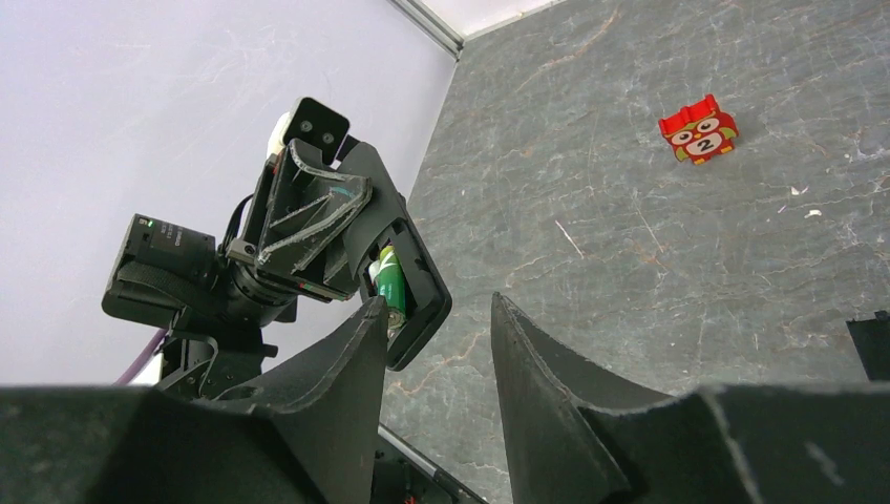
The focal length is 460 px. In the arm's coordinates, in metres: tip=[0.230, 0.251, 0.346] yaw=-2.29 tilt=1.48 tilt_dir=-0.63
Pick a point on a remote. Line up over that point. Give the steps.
Remote: pixel (415, 284)
Where the gripper would land: (756, 433)
Offset right in the picture ≈ -0.016 m
Offset up in the picture ≈ 0.015 m
Picture right, in the arm's axes = (cos(yaw), sin(yaw)) = (cos(-2.29), sin(-2.29)) = (-0.659, -0.752)
Picture up, in the arm's axes = (-sin(yaw), cos(yaw)) = (0.752, -0.659)
Move = offset right · picture right + offset up · picture up = -0.016 · (-0.659, -0.752) + 0.015 · (0.752, -0.659) = (0.022, 0.002) m
Target = tip + move = (0.230, 0.251) + (0.022, 0.002) = (0.252, 0.253) m
Length of the move = √(0.022² + 0.002²) = 0.022 m
Lined up already (within 0.02 m)? 0.022 ≥ 0.02, so no
